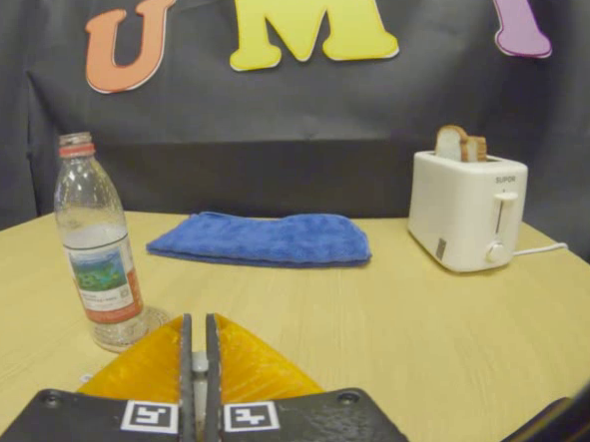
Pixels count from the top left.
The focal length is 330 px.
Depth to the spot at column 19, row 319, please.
25.7 cm.
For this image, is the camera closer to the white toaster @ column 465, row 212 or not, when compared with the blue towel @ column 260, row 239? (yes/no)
Yes.
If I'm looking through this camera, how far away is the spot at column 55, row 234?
55.9 cm.
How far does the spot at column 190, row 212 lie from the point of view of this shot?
76.1 cm.
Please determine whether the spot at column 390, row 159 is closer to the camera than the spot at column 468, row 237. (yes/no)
No.
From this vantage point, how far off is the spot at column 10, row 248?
45.6 cm.
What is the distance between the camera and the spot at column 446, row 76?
51.3 cm.
